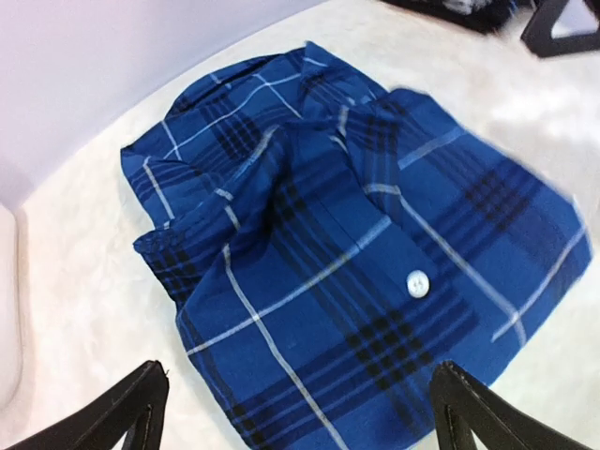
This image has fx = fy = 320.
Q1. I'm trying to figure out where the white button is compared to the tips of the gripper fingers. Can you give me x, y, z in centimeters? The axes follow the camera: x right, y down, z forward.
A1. 6.8, -1.8, 7.7

